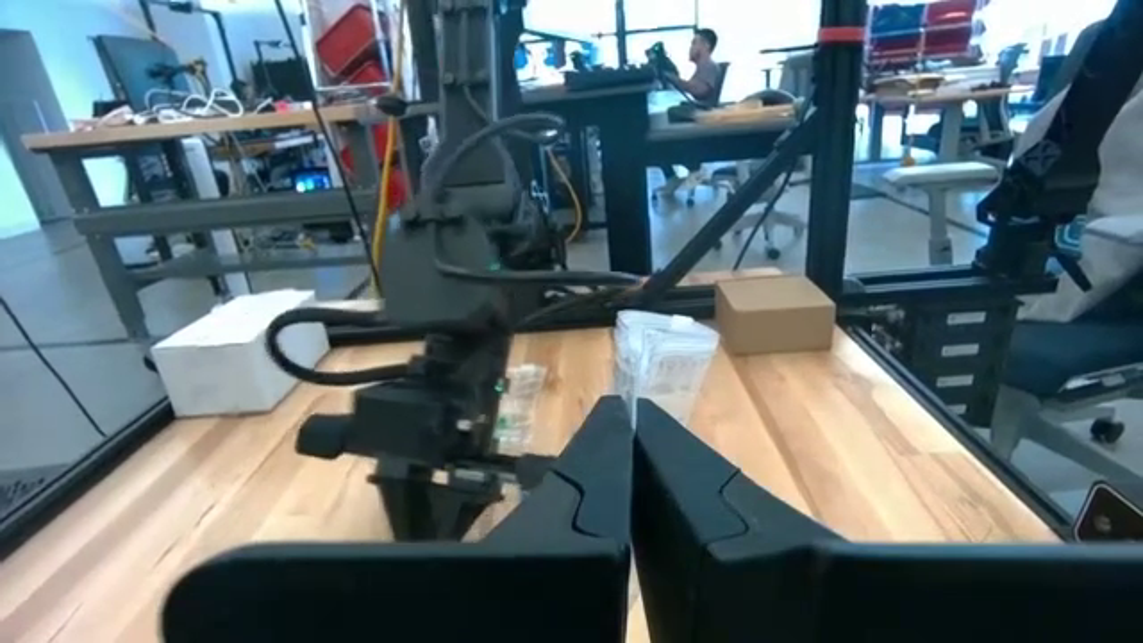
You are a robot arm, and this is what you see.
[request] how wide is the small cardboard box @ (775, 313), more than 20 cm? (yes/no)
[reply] No
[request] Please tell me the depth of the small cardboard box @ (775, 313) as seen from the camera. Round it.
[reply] 61 cm
